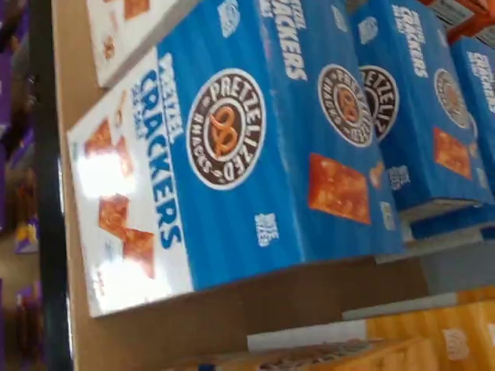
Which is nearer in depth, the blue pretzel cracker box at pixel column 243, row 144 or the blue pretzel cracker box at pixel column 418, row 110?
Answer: The blue pretzel cracker box at pixel column 243, row 144.
